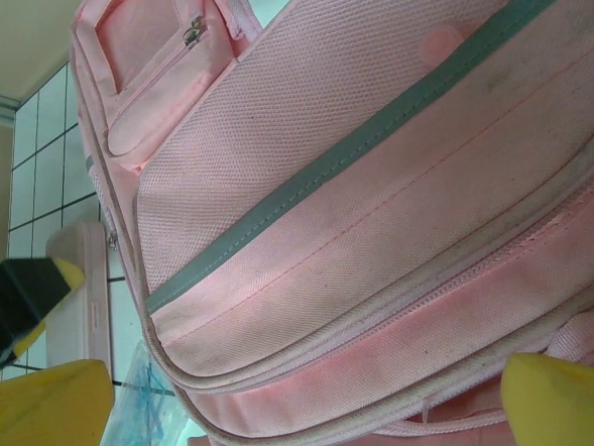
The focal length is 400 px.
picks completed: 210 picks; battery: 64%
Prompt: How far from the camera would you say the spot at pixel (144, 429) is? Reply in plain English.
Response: Around 34.4 centimetres.

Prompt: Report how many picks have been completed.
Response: 210 picks

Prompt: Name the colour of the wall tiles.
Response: White

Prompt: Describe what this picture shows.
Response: A close-up of a slightly grubby pink backpack with a grey-green stripe, in front of white tiles, with yellow and black gripper parts at the edges of the view.

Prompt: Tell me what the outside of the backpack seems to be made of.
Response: Woven fabric

